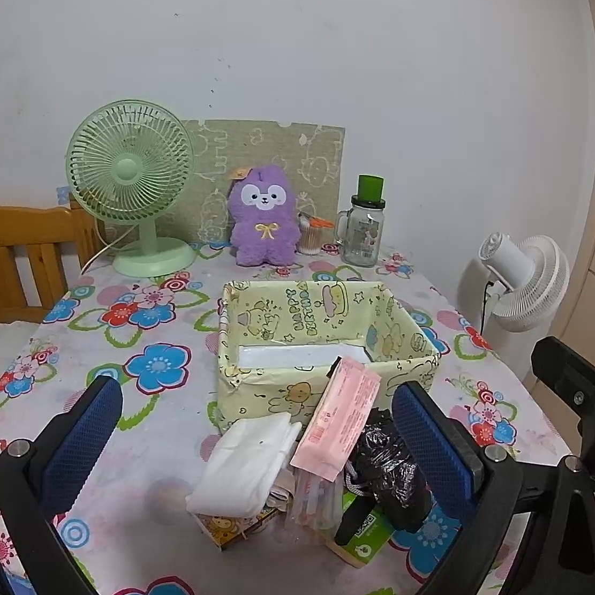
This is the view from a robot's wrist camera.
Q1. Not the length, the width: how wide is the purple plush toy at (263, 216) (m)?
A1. 0.136 metres.

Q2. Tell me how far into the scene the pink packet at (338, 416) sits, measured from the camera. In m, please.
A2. 0.223 metres.

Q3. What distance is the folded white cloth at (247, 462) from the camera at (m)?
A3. 0.195 metres.

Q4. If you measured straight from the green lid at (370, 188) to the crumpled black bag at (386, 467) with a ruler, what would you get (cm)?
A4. 53.2 centimetres.

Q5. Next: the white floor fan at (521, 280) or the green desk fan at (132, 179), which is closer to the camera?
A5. The green desk fan.

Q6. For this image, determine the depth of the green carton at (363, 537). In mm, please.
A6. 178 millimetres.

